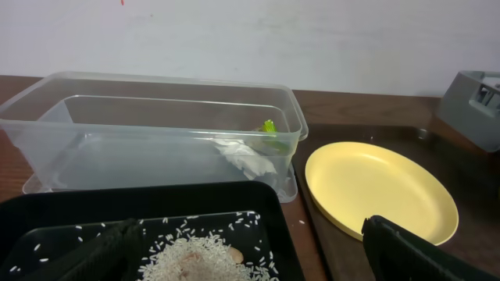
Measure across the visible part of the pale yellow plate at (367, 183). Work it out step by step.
Real size ≈ 17.4 cm
Edges: (310, 188), (451, 197)
Size in the image = √((451 − 310)² + (197 − 188)²) = 141 px
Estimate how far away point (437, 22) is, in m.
0.55
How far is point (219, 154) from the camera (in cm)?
26.8
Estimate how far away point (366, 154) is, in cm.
39.4
